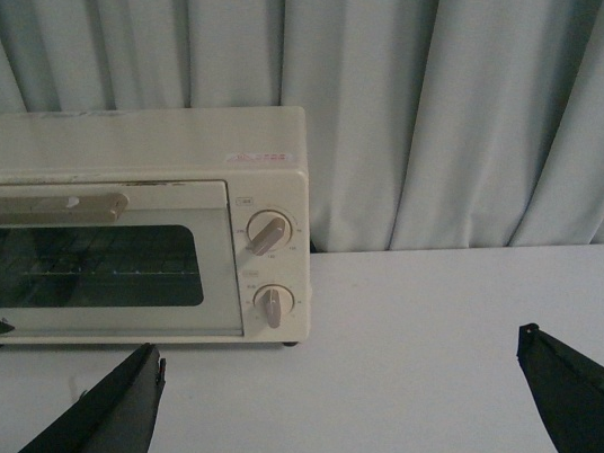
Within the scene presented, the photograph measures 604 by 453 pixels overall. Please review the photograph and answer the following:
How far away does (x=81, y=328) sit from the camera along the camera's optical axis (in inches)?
16.56

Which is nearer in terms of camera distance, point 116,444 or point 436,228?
point 116,444

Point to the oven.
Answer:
(117, 229)

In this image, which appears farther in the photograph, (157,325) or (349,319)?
(349,319)

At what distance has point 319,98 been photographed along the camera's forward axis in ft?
1.667

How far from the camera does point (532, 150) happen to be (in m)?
0.546

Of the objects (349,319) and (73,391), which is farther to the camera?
(349,319)

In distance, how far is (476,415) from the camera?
0.379 m

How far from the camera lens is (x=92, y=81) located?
501 mm

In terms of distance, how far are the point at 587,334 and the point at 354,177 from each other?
0.303 m

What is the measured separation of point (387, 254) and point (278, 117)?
0.790 ft

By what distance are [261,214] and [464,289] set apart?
301 millimetres

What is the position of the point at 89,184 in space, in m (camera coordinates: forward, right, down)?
(0.344, -0.165, -0.033)

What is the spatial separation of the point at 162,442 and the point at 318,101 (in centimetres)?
37.6

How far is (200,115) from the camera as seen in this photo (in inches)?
19.14

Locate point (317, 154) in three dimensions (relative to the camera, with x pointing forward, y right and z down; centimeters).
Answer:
(54.1, 1.8, -8.5)

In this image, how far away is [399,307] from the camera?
506mm

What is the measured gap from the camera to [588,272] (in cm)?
56.7
